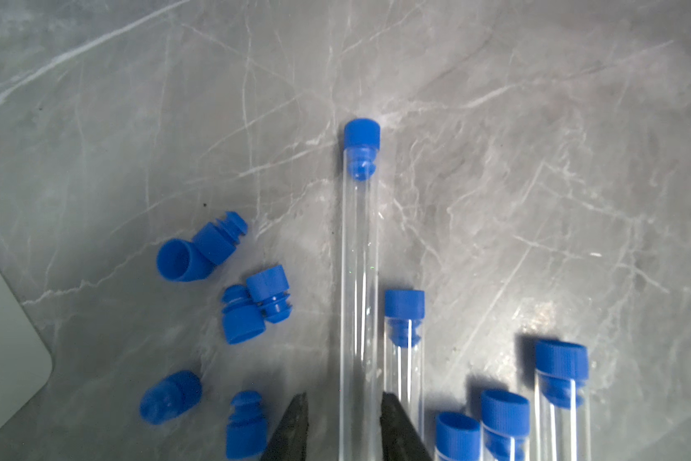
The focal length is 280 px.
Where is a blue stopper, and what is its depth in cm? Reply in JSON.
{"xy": [247, 429], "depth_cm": 10.6}
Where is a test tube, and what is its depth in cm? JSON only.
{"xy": [562, 358], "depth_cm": 9.7}
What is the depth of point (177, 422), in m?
0.121
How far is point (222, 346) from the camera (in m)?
0.123
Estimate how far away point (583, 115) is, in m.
0.118
